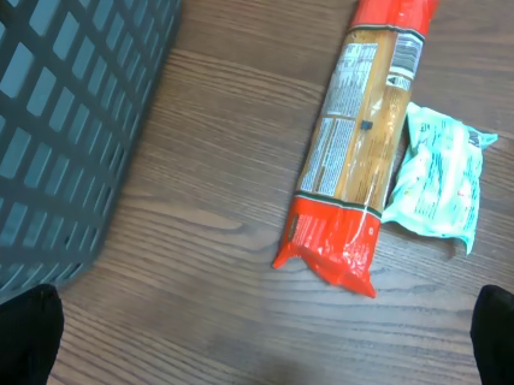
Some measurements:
Looking at the gripper, is the teal packet off to its left or its right? Answer: right
I want to know how far the teal packet is from the camera. (Unit: millimeters) Leave out the unit. Answer: 337
From the fingertips, how far forward (along the gripper axis) is the long orange-red package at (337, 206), in millimeters? Leave out the unit. Answer: 214
In the left-right direction, how far is the long orange-red package from the fingers, in millimeters? Leave out the unit. Use signs: + is left. Answer: -65
